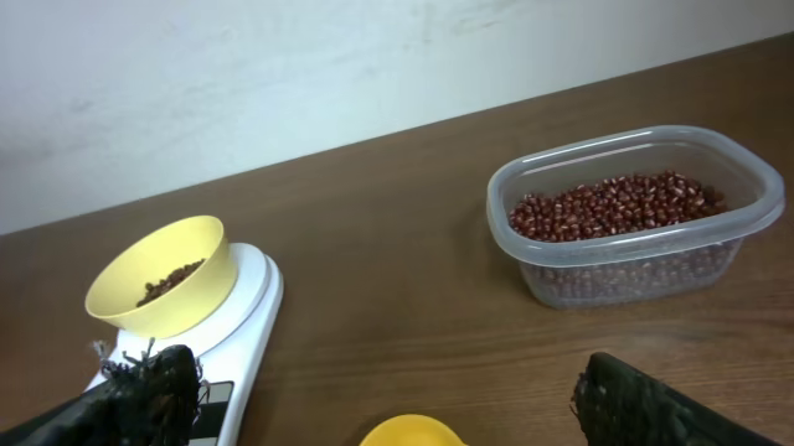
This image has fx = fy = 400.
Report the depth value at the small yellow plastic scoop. It's roughly 21.5 centimeters from the lens.
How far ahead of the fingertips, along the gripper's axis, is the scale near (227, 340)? Around 18.3 centimeters forward.
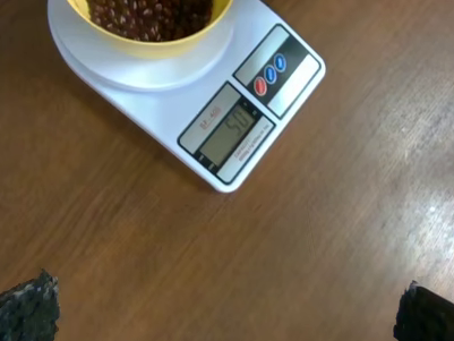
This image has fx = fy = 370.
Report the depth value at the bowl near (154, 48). It's roughly 24.1 centimeters from the lens.
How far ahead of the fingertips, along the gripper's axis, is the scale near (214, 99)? Around 22.4 centimeters forward.
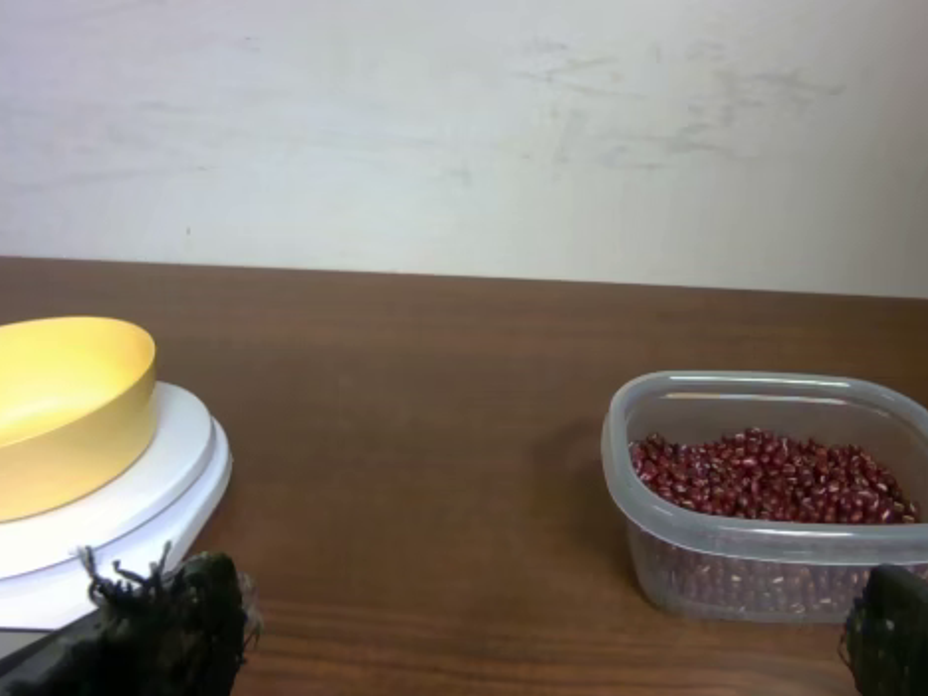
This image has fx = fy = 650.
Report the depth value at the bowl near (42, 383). It's roughly 33.8 centimeters from the lens.
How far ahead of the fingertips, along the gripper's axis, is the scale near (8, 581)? Around 12.9 centimeters forward.
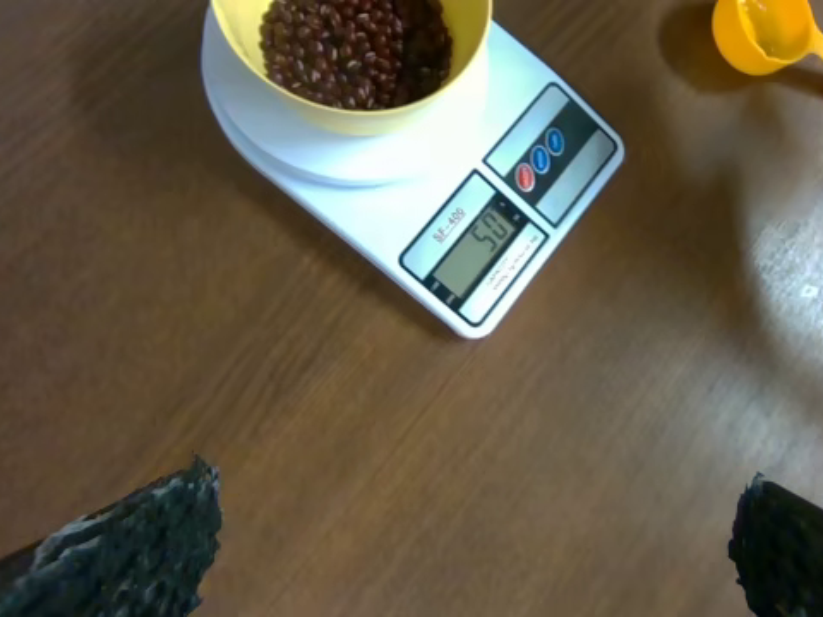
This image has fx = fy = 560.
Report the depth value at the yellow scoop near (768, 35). It's roughly 35.4 centimeters from the lens.
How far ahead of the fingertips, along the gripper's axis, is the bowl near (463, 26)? Around 23.2 centimeters forward.
